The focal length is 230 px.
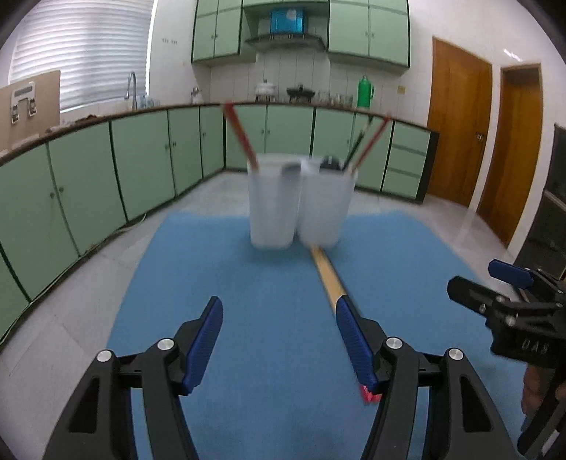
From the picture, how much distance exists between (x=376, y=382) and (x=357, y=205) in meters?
1.841

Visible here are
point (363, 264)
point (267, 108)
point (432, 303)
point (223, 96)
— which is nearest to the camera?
point (432, 303)

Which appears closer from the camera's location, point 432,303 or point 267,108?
point 432,303

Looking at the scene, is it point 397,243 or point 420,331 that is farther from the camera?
point 397,243

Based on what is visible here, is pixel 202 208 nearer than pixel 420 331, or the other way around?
pixel 420 331

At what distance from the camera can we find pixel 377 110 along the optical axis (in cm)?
209.3

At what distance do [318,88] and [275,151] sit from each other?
950mm

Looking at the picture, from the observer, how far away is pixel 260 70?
219.9cm

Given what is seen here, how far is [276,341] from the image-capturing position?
20.4 cm

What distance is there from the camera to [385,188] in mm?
2002

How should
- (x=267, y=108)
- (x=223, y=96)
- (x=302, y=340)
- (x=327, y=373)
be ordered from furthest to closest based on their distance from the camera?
(x=223, y=96) → (x=267, y=108) → (x=302, y=340) → (x=327, y=373)

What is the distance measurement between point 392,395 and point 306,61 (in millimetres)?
2799

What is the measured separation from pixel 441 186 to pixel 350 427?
2.956 metres

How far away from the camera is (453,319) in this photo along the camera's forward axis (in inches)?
8.68

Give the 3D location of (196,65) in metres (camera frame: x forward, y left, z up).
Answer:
(2.029, 1.020, 2.005)

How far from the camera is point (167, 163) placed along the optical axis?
147.8cm

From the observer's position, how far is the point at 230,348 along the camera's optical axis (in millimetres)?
192

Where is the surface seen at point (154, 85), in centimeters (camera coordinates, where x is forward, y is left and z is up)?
(160.2, 124.8, 144.2)

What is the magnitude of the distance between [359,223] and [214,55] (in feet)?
8.399

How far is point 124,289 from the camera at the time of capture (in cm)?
83.3

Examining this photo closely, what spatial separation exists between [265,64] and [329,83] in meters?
0.793

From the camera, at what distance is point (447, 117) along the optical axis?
1834mm

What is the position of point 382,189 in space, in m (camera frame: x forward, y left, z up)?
(2.013, -0.968, 0.401)
